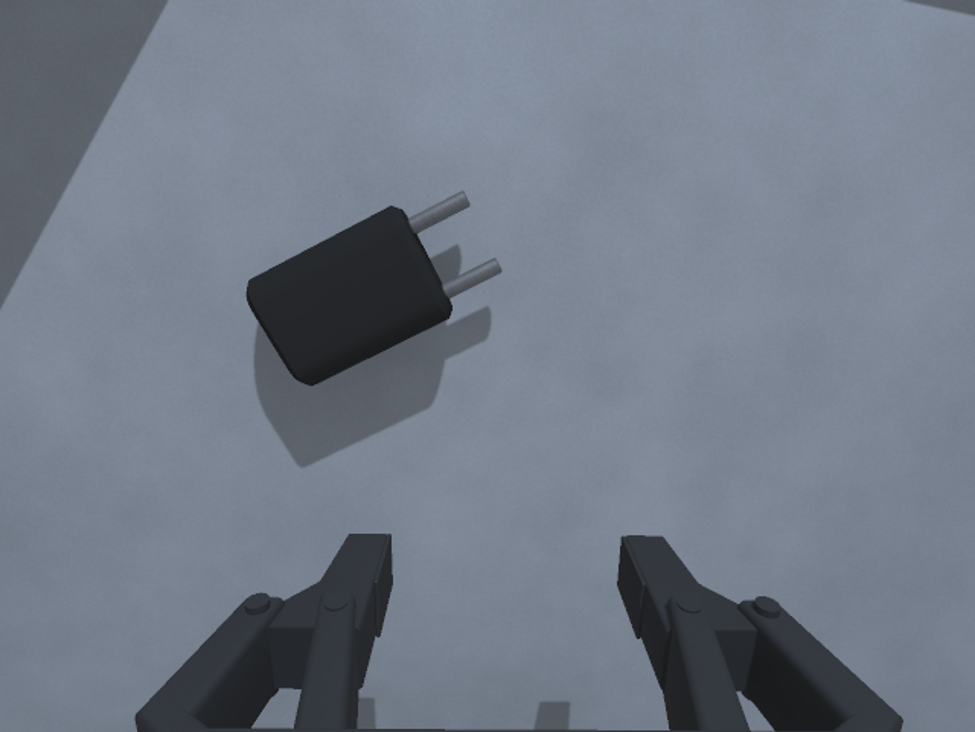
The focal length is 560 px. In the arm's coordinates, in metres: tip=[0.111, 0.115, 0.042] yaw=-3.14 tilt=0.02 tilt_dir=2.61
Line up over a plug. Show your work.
Plug: pixel (358, 293)
Going straight down, the gripper lands at: (498, 483)
Error right in the picture ≈ -0.038 m
Error up in the picture ≈ 0.061 m
Picture right, in the arm's axes = (cos(yaw), sin(yaw)) = (cos(-3.14), sin(-3.14)) = (-1.000, -0.002)
Picture up, in the arm's axes = (-sin(yaw), cos(yaw)) = (0.002, -1.000)
Move = error right × picture right + error up × picture up = -0.038 × (-1.000, -0.002) + 0.061 × (0.002, -1.000) = (0.038, -0.061) m
New position = tip + move = (0.111, 0.115) + (0.038, -0.061) = (0.149, 0.054) m
Length of the move = √(0.038² + (-0.061)²) = 0.072 m
Lined up to begin with (within 0.02 m)? 0.072 ≥ 0.02, so no
